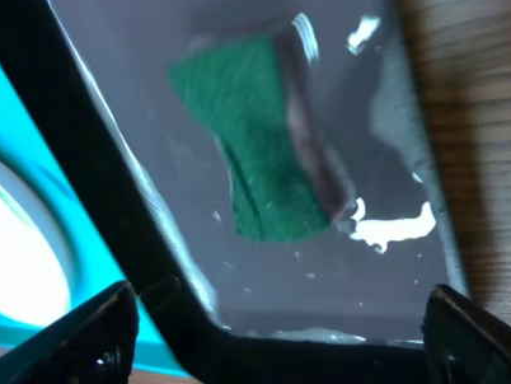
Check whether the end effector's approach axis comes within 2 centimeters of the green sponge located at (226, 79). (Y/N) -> N
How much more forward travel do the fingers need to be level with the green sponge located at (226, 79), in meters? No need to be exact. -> approx. 0.10 meters
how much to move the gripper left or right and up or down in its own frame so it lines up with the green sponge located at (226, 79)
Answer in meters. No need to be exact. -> left by 0.02 meters, then up by 0.03 meters
